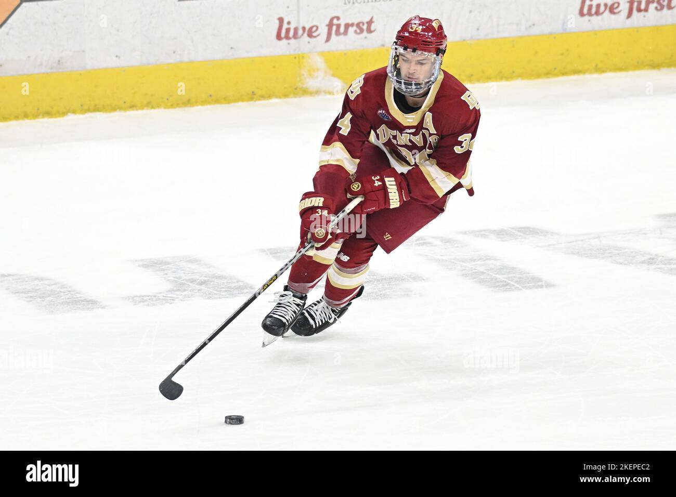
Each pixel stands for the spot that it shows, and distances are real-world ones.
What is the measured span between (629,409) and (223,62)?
29.4 feet

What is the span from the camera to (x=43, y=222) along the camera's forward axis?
10.1 metres

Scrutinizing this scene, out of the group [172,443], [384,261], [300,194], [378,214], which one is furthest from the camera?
[300,194]

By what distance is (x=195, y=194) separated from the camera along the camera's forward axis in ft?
36.2

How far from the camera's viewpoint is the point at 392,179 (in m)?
6.79

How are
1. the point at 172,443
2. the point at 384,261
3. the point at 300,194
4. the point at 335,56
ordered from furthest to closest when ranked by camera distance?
the point at 335,56 > the point at 300,194 > the point at 384,261 > the point at 172,443

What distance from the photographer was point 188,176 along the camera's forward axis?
1166cm

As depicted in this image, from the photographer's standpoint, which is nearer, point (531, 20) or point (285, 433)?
point (285, 433)

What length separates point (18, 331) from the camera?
24.3 feet

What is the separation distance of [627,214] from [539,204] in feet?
1.89

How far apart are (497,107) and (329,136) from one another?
299 inches

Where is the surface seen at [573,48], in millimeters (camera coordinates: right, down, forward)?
(1668, -1421, 16172)

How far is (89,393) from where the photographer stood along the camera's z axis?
20.6 feet

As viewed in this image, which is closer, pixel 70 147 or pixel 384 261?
pixel 384 261

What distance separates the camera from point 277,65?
49.1 ft

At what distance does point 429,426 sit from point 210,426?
0.56 meters

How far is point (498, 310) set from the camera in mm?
7773

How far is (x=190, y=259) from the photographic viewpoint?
29.7ft

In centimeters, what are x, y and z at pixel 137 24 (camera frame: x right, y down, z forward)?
(-125, -140, 1421)

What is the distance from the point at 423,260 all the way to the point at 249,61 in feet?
19.8

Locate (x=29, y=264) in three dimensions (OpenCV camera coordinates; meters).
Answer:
(-1.21, 0.06, 8.95)

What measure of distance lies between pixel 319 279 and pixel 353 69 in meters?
8.25

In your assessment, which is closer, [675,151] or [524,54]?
[675,151]
